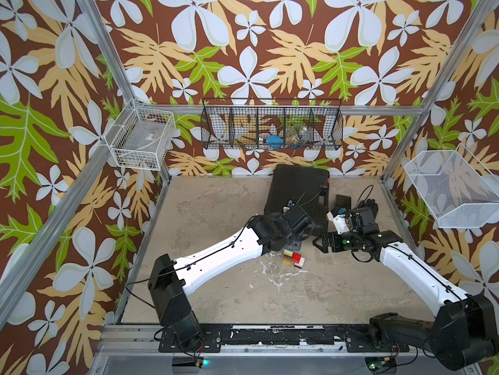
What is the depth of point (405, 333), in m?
0.560
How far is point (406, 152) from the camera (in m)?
1.098
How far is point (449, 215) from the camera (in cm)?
66.7
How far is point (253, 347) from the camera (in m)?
0.746
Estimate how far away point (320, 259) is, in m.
0.940
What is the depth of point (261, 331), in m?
0.776
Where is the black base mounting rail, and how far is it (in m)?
(353, 338), 0.752 m
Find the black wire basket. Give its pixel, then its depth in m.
(244, 123), 0.975 m
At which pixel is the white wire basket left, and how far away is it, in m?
(138, 137), 0.869 m
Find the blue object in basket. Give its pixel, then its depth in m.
(273, 140), 0.959 m
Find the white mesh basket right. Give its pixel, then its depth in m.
(455, 189), 0.804 m
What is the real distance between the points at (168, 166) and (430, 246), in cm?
127.4
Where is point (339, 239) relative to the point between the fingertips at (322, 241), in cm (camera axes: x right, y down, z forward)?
3.2, -2.6, -10.0
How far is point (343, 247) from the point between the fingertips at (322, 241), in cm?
11.5
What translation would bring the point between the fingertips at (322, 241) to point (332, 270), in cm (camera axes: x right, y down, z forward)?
6.0, 12.8, 6.6
